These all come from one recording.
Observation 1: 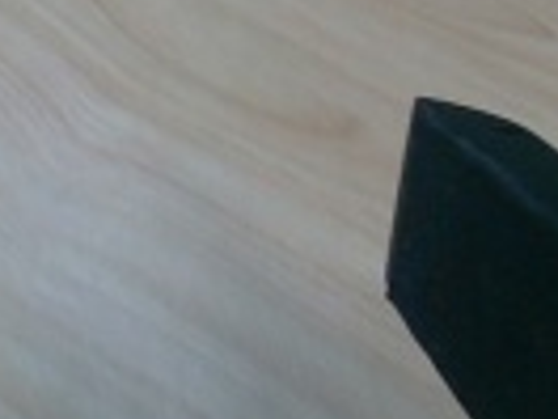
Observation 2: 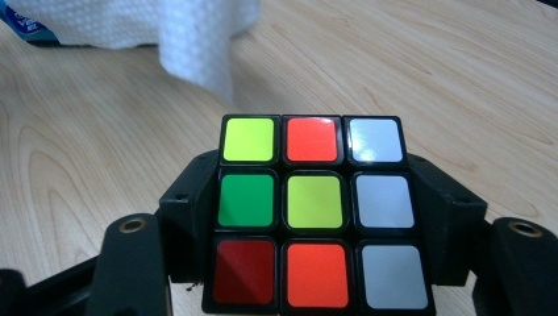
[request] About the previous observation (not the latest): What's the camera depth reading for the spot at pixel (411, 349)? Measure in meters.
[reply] The spot at pixel (411, 349) has a depth from the camera of 0.204 m.
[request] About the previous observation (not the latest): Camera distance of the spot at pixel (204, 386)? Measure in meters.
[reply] The range from the camera to the spot at pixel (204, 386) is 0.191 m.
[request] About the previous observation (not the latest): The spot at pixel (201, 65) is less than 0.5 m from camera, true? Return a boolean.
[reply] True
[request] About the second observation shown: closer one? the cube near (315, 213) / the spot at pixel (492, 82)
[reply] Of the two, the cube near (315, 213) and the spot at pixel (492, 82), the one nearest the camera is the cube near (315, 213).
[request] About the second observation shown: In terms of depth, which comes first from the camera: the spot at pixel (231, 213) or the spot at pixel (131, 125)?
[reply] Between the spot at pixel (231, 213) and the spot at pixel (131, 125), the one more in the foreground is the spot at pixel (231, 213).
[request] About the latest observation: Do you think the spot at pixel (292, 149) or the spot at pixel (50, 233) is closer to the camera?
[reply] Between the spot at pixel (292, 149) and the spot at pixel (50, 233), the one closer to the camera is the spot at pixel (292, 149).
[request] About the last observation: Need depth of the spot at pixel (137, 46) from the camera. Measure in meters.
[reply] The picture puts the spot at pixel (137, 46) at a depth of 0.262 m.
